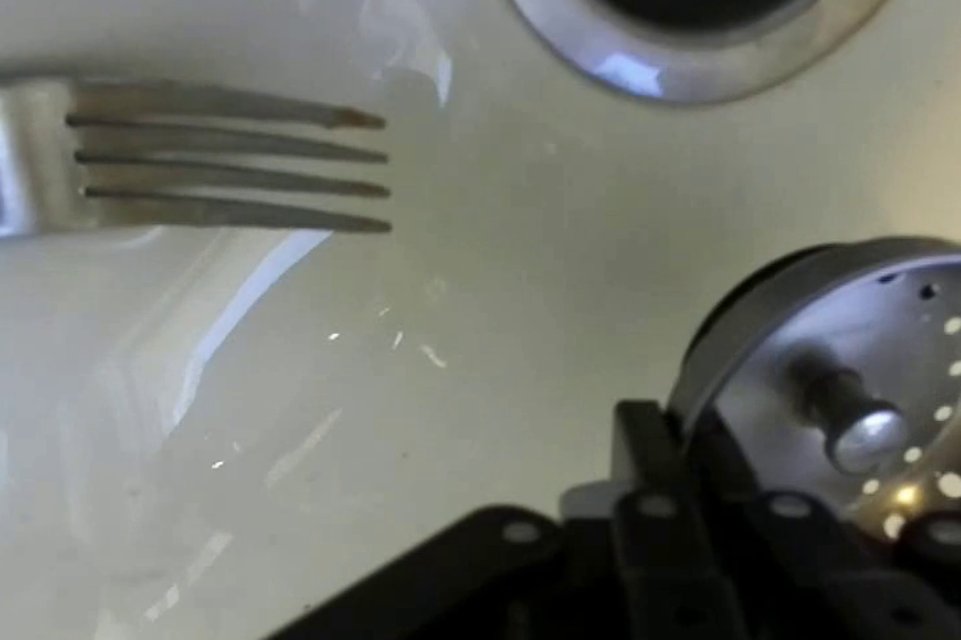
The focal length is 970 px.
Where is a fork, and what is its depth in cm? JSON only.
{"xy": [24, 156], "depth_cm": 15.7}
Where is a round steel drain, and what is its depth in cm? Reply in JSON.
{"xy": [893, 367], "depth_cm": 17.5}
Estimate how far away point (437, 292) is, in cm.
20.5
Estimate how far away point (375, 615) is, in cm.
10.3
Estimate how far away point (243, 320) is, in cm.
19.1
